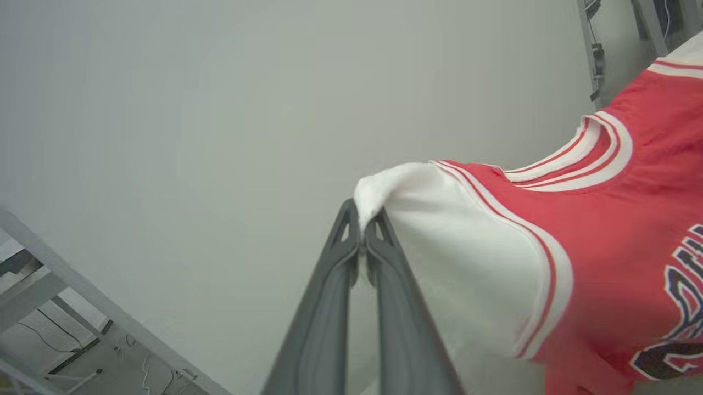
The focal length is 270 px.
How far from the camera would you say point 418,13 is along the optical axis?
465 millimetres

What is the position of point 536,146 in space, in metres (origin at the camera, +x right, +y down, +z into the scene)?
(0.438, -0.099, 0.617)

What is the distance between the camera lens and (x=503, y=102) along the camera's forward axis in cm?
55.7

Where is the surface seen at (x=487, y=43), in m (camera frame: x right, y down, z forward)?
(0.272, -0.289, 0.519)

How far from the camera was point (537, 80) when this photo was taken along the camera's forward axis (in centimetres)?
58.6

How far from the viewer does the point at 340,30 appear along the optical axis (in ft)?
1.38

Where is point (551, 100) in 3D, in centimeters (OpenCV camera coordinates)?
(47.1, -20.7, 61.3)

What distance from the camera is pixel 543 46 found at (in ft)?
1.90

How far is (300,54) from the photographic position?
0.41m

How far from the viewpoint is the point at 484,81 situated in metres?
0.53

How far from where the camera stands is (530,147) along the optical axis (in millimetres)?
609

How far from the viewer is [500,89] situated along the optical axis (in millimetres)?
549
